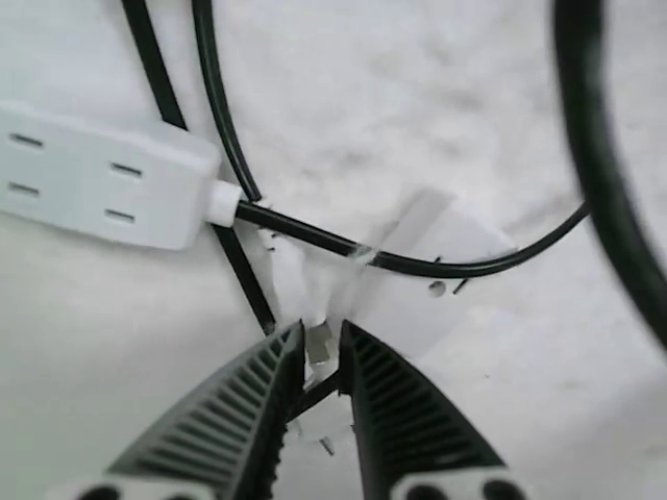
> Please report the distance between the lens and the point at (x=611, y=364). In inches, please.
8.2
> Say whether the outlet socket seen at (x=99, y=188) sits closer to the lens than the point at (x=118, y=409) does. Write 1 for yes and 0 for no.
1
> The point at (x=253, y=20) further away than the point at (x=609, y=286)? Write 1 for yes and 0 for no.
0
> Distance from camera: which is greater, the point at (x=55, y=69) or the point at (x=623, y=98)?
point at (x=623, y=98)
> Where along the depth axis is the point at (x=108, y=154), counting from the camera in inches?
4.7
